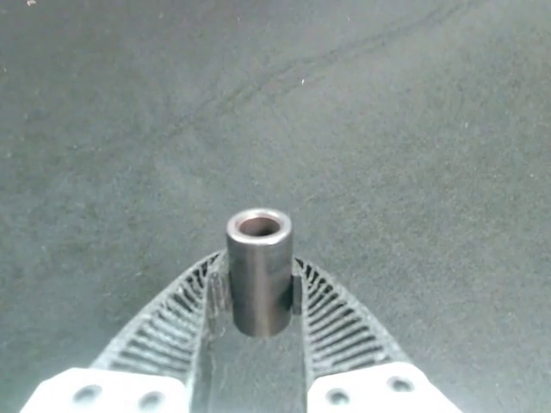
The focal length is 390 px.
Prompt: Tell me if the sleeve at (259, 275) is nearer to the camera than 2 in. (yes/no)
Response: no

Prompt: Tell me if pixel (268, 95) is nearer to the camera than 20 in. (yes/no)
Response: yes

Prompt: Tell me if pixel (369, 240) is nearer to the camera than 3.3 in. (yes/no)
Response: no

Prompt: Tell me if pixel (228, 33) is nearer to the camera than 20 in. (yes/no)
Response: yes

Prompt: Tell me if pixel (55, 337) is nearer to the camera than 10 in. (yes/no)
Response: yes

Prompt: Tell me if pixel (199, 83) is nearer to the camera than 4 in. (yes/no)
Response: no

